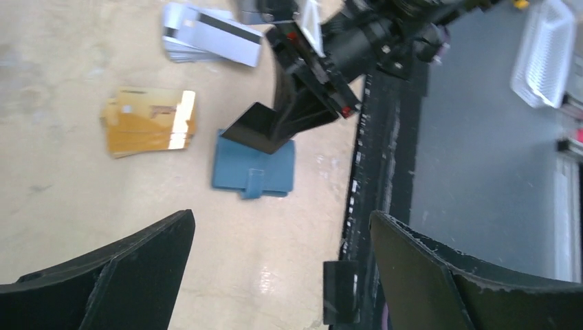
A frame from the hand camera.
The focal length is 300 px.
Measure the straight-line distance from the surface at [60, 297] to the surface at [113, 214].
=> 307 millimeters
Which of the surface at [60, 297] and the surface at [89, 146] is at the front, depth-wise?
=> The surface at [60, 297], it seems.
Camera-to-surface at [120, 272] range?
=> About 84 millimeters.
Okay, the surface at [126, 271] versus the surface at [210, 294]: which one's closer to the camera?
=> Closer: the surface at [126, 271]
For this image, is the camera closer to the surface at [113, 214] or not, when compared with the surface at [344, 314]? (yes/no)
=> Yes
Can you estimate how far the surface at [120, 272] is from the surface at [344, 314]?
=> I'd say 394 millimeters.
